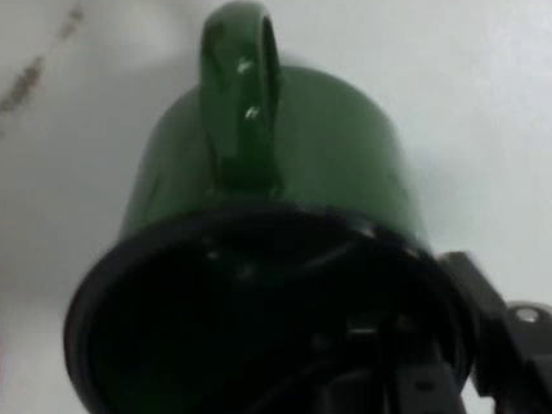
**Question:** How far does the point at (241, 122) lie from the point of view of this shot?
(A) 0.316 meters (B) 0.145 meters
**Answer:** B

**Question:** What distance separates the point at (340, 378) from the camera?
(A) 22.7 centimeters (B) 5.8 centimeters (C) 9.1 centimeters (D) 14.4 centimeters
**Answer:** D

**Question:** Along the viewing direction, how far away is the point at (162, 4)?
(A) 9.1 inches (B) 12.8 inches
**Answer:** A

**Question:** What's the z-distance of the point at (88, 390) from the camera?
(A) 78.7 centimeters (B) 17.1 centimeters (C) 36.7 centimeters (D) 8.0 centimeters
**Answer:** B

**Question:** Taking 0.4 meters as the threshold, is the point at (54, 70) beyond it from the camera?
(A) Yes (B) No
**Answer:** B

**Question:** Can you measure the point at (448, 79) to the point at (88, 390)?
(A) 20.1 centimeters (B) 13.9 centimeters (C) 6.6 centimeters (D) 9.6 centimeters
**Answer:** B

